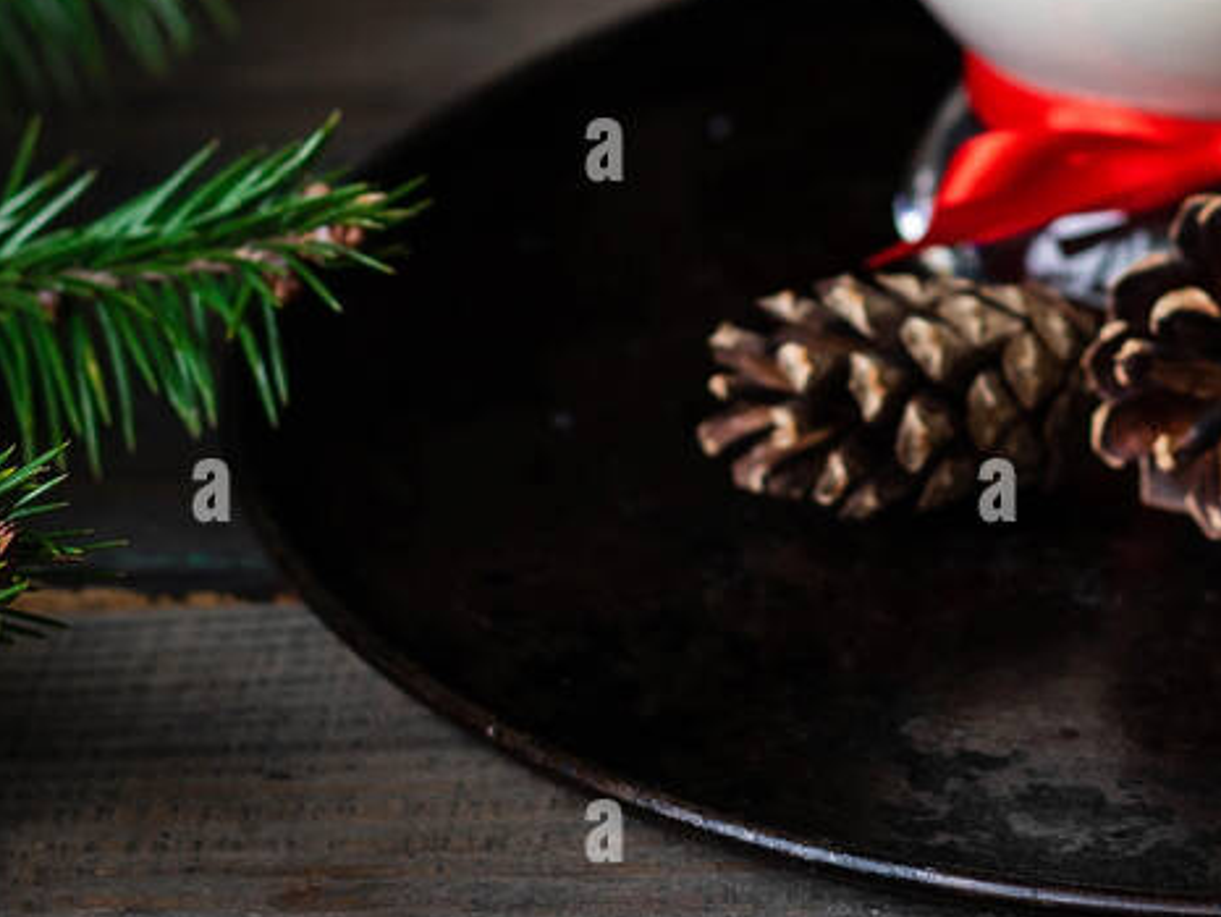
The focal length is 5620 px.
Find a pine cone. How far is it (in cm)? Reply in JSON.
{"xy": [897, 391], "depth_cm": 55.9}
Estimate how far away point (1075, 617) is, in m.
0.54
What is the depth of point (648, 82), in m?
0.66
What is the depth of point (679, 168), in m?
0.64
